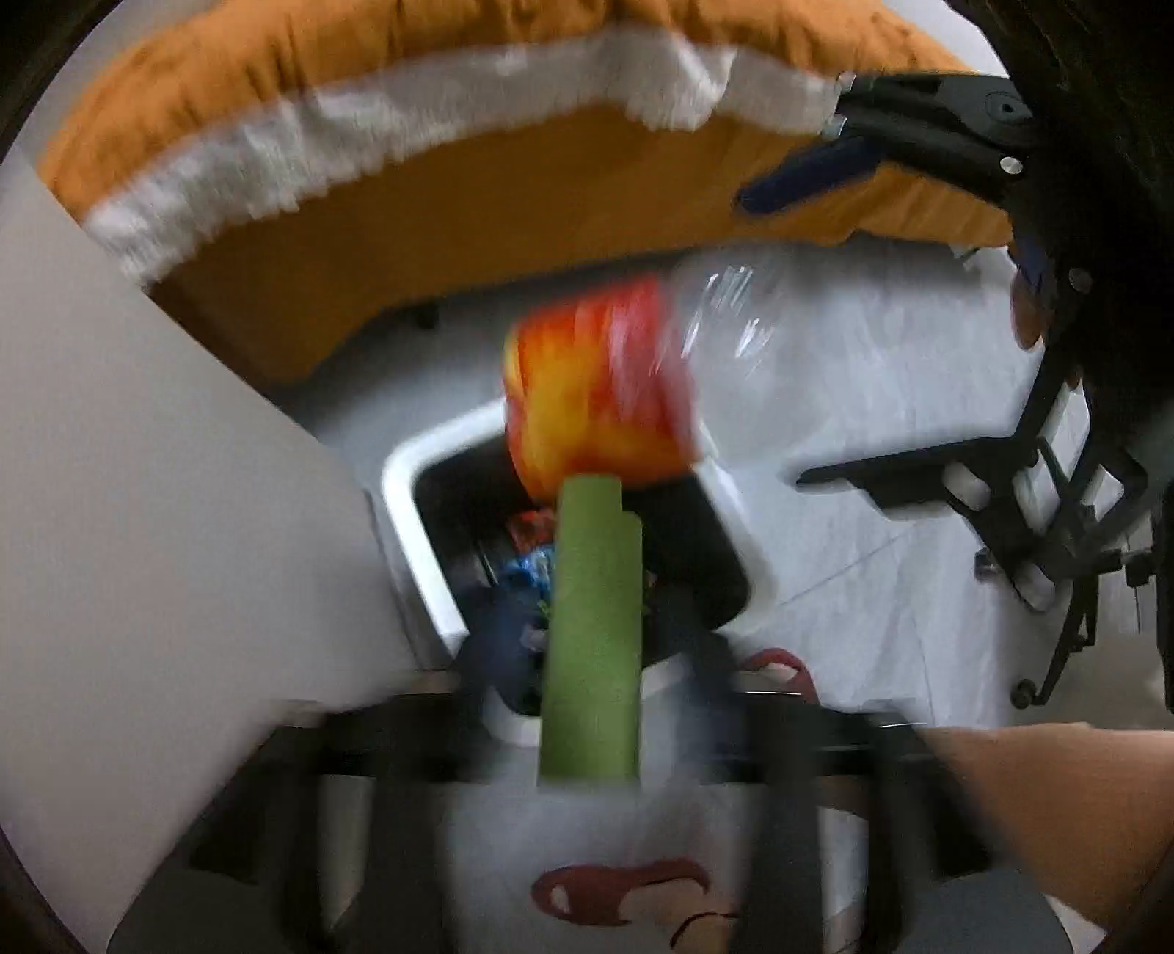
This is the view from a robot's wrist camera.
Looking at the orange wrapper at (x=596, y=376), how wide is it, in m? Probably around 0.062 meters.
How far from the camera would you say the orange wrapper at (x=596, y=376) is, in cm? About 13.8 centimeters from the camera.
